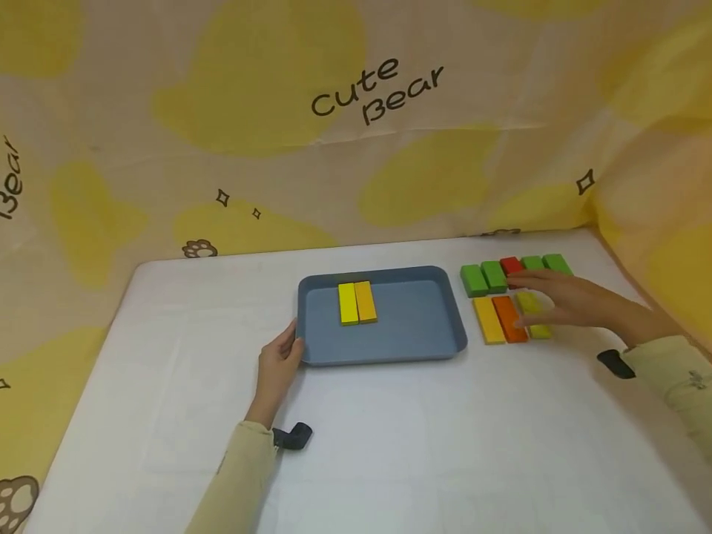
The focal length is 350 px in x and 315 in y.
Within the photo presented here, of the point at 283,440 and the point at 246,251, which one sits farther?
the point at 246,251

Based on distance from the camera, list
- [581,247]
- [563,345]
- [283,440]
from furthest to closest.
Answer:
[581,247] > [563,345] > [283,440]

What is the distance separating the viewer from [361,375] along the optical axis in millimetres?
575

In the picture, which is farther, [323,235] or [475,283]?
[323,235]

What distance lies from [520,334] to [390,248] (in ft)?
0.968

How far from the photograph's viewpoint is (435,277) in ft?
2.183

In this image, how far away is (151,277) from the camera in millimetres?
724

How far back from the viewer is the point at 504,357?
586mm

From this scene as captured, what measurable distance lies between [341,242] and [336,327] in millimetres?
216

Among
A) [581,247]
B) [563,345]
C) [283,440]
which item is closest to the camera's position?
[283,440]

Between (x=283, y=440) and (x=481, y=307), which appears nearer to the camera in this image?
(x=283, y=440)

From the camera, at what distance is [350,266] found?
0.700 meters

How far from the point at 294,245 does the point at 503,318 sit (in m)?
0.427

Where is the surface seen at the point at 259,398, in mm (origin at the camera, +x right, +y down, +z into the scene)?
(-140, 213, 499)

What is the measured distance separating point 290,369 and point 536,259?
0.489 meters

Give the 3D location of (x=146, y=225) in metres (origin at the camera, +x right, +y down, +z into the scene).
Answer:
(-0.411, -0.091, 0.652)

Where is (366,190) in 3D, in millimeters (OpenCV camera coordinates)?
(18, -151, 629)

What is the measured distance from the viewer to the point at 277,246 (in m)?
0.747

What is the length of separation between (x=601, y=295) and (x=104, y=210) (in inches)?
31.07

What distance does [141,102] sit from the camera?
18.14 inches

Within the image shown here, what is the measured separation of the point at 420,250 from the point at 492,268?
0.140 metres

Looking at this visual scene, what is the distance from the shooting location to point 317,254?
746 mm

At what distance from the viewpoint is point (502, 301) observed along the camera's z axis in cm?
63.9
